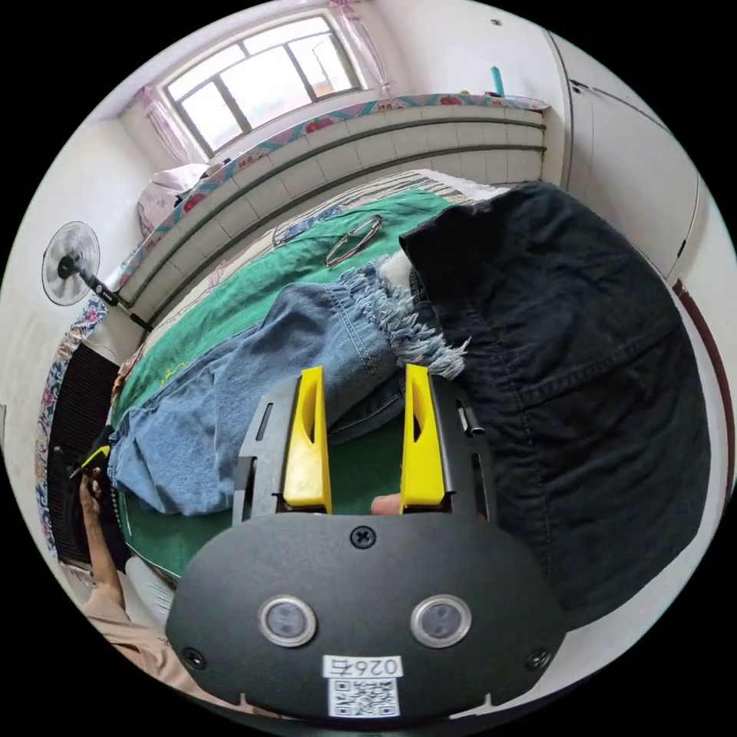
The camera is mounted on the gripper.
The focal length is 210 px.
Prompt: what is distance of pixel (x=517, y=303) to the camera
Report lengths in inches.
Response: It's roughly 8 in from the lens.

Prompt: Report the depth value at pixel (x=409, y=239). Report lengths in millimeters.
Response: 247 mm or so.

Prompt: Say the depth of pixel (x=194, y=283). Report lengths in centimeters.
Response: About 129 cm.

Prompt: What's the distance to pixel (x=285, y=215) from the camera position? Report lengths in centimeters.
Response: Approximately 118 cm.

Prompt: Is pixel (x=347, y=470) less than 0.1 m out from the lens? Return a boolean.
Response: False

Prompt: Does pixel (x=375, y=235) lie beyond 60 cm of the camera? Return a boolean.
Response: False

